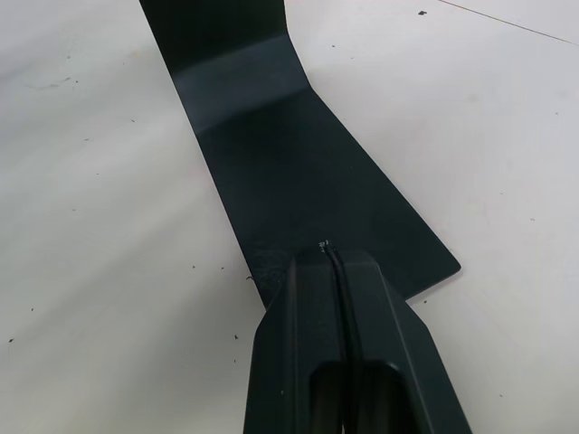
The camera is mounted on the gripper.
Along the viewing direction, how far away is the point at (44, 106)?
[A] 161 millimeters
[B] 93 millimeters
A
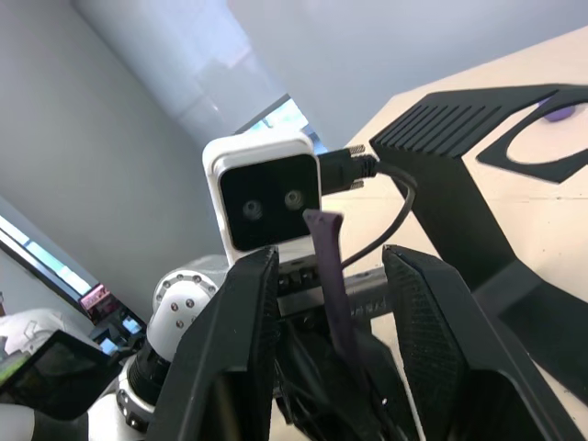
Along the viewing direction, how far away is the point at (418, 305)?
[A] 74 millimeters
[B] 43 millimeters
A
